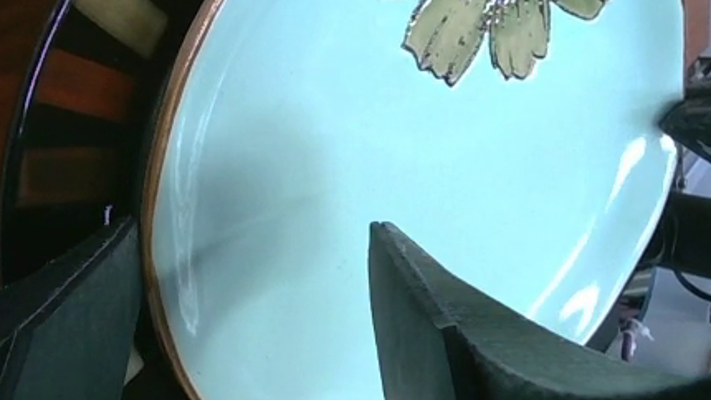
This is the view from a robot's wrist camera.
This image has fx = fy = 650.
Q: Which way, left or right, should a helper shove the flower located at (458, 22), as seen by the camera, so the gap between it and the gripper grows?
A: right
Q: A card covers exactly one half of the image, left or right. Which half must it be if the part of the black-rimmed plate located at (106, 38) is hidden?
A: left
Q: If you push the flower located at (458, 22) sideways from its left side, as seen from the camera, does it move toward the gripper or away from the gripper?
A: away from the gripper
